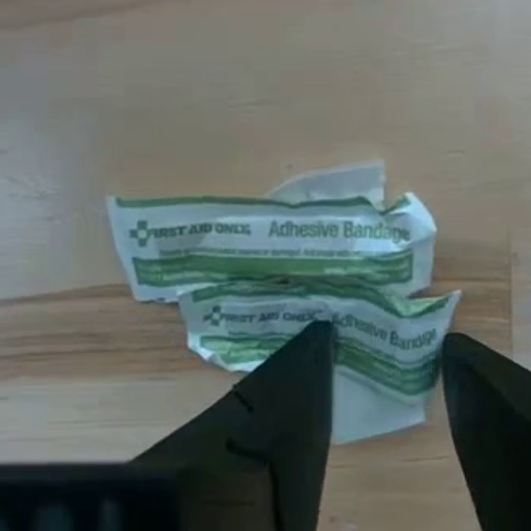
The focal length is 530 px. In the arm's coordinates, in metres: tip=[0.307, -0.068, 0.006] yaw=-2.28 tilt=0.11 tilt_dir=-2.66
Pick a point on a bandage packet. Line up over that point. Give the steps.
Bandage packet: at (373, 344)
Going straight down, the gripper lands at: (384, 353)
Error right in the picture ≈ -0.003 m
Error up in the picture ≈ 0.004 m
Picture right, in the arm's axes = (cos(yaw), sin(yaw)) = (cos(-2.28), sin(-2.28)) = (-0.651, -0.759)
Picture up, in the arm's axes = (-sin(yaw), cos(yaw)) = (0.759, -0.651)
Move = error right * picture right + error up * picture up = -0.003 * (-0.651, -0.759) + 0.004 * (0.759, -0.651) = (0.005, 0.000) m
New position = tip + move = (0.307, -0.068) + (0.005, 0.000) = (0.312, -0.068) m
Distance to move = sqrt(0.005^2 + 0.000^2) = 0.005 m
Lined up before the move (within 0.02 m)? 0.005 < 0.02, so yes
